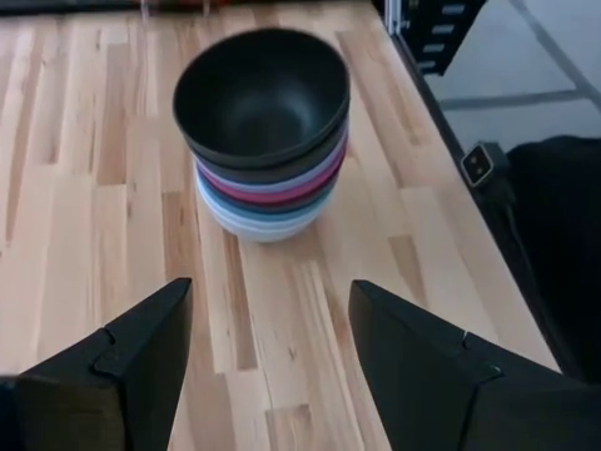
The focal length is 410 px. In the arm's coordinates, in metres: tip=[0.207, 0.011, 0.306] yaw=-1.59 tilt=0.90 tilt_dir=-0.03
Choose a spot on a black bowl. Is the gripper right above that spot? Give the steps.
Black bowl: at (262, 89)
Where the gripper would land: (246, 427)
Error right in the image ≈ 0.012 m
Error up in the image ≈ 0.279 m
Image right, in the arm's axes = (cos(yaw), sin(yaw)) = (cos(-1.59), sin(-1.59)) = (-0.019, -1.000)
Image up, in the arm's axes = (-sin(yaw), cos(yaw)) = (1.000, -0.019)
Move = error right * image right + error up * image up = 0.012 * (-0.019, -1.000) + 0.279 * (1.000, -0.019) = (0.279, -0.017) m
Goal = tip + move = (0.207, 0.011) + (0.279, -0.017) = (0.486, -0.006) m
Distance to move = sqrt(0.279^2 + (-0.017)^2) = 0.280 m
Lined up (within 0.02 m)? 0.280 >= 0.02, so no
